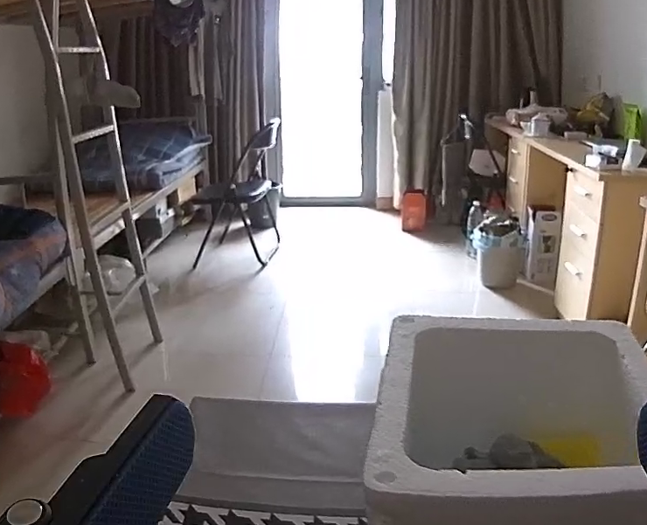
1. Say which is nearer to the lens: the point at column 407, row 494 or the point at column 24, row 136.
The point at column 407, row 494
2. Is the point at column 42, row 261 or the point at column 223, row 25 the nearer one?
The point at column 42, row 261
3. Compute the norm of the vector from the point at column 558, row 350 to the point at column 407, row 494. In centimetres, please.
~19 cm
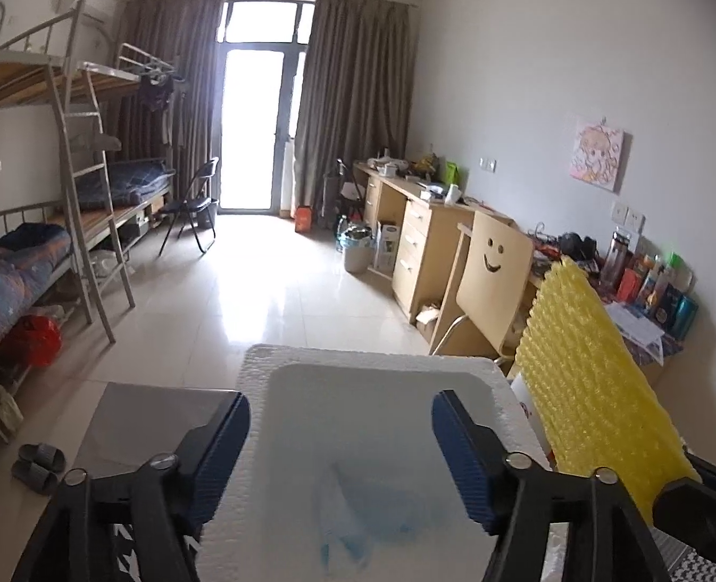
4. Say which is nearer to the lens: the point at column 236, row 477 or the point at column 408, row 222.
The point at column 236, row 477
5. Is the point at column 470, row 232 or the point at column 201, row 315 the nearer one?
The point at column 470, row 232
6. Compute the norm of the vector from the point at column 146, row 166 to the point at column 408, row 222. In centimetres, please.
~260 cm
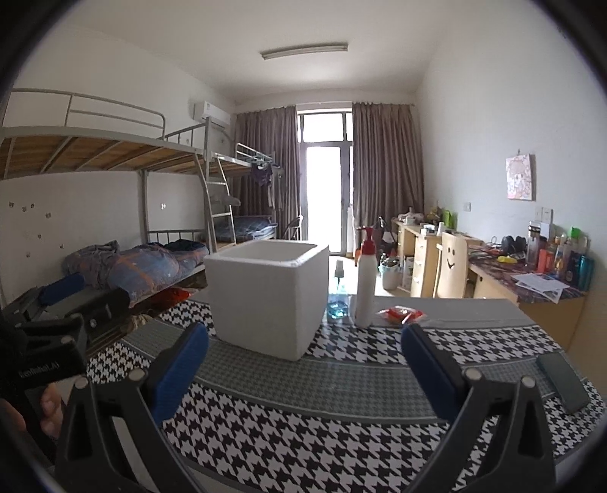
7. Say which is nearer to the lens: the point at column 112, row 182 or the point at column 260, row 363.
The point at column 260, row 363
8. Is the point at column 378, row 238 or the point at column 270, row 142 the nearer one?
The point at column 378, row 238
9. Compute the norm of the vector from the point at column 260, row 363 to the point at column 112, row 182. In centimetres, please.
~255 cm
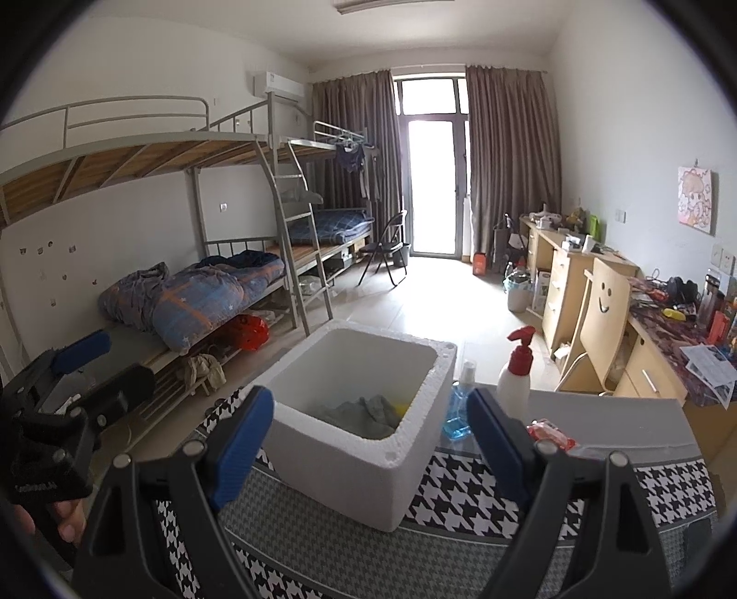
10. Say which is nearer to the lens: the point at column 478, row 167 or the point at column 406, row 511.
The point at column 406, row 511
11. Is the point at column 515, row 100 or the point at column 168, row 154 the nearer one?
The point at column 168, row 154
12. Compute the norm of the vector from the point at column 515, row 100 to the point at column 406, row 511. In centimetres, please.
~398 cm
